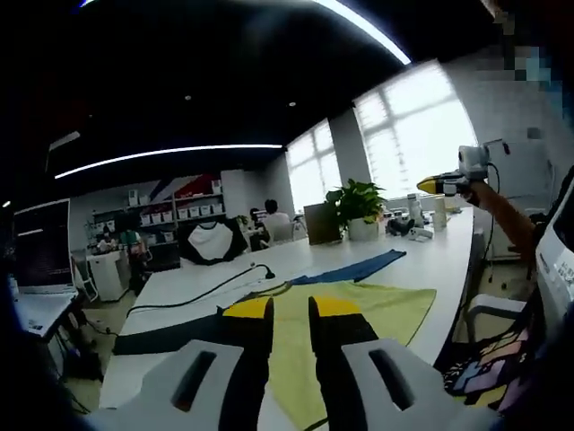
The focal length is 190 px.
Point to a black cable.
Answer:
[206,292]

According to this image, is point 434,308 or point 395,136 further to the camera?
point 395,136

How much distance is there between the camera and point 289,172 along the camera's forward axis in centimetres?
476.0

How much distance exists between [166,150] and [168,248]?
2.694 meters

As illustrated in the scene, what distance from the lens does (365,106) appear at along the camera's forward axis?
2.564 meters

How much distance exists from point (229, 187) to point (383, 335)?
5539 millimetres

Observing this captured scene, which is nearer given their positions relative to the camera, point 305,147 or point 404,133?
point 404,133

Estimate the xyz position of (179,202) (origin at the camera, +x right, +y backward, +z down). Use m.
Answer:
(-3.179, -4.579, -0.297)

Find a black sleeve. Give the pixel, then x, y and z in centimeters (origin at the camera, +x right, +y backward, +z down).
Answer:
(161,339), at (-28.9, -26.5, 27.8)

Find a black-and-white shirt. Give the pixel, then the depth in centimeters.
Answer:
[211, 241], 117.4 centimeters

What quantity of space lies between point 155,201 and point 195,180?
136.3 cm

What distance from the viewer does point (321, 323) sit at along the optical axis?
7.9 cm

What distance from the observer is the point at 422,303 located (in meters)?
0.286

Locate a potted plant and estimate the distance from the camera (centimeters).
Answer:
(359, 202), 105.0 centimeters

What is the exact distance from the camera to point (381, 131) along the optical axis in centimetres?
245.3

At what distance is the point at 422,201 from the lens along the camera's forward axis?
2054mm

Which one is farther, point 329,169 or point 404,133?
point 329,169

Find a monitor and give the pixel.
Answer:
(40,244)

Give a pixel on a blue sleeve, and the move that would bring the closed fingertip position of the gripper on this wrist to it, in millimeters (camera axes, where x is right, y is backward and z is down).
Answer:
[359,268], offset (227, -477, 138)

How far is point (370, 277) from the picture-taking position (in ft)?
1.677

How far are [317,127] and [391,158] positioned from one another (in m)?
1.854

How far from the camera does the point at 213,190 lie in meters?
5.008

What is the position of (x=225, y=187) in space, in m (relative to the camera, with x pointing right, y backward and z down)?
(-1.992, -5.237, -0.757)
